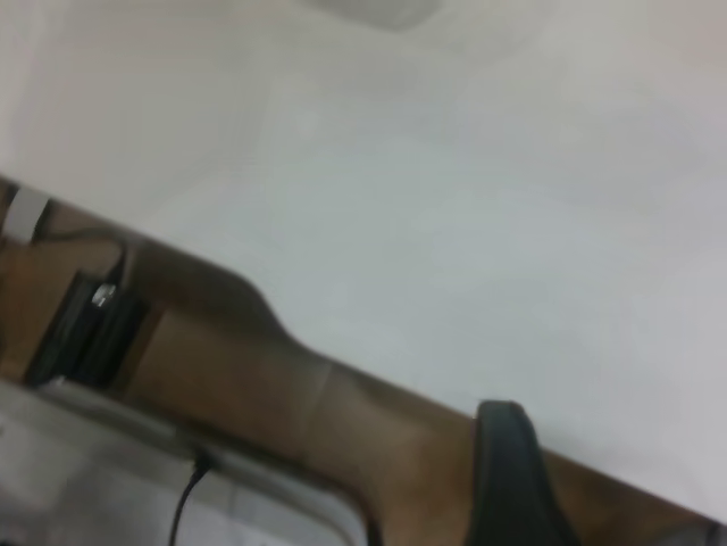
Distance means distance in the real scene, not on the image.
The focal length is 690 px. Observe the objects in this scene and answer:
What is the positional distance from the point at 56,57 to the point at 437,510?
114.7cm

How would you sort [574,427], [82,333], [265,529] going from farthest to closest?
[82,333], [265,529], [574,427]

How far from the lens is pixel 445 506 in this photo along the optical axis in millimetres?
1363

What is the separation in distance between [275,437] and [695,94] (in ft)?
3.715

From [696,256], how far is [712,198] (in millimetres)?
37

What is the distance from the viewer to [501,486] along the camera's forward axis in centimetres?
9.5

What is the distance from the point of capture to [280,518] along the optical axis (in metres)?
0.722

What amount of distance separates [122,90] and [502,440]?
401mm

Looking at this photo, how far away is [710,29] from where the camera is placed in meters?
0.429

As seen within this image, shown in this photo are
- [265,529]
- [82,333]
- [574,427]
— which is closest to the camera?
[574,427]

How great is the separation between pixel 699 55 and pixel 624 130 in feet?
0.221

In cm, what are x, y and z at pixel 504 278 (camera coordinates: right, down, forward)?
(8.7, 0.0, 40.9)

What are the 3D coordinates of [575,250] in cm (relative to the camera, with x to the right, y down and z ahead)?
(12.9, -1.7, 41.0)

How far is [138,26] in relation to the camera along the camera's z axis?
0.447 meters

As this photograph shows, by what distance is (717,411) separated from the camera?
0.392m

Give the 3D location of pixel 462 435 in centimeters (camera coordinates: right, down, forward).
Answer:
(21.1, 31.3, 138.7)

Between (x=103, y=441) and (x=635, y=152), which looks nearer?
(x=635, y=152)

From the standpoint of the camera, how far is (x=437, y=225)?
1.366 feet

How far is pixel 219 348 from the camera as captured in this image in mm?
1437

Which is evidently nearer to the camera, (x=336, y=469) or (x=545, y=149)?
(x=545, y=149)

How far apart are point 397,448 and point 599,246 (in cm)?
104.5

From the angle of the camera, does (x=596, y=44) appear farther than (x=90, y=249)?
No

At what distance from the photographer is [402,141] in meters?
0.426
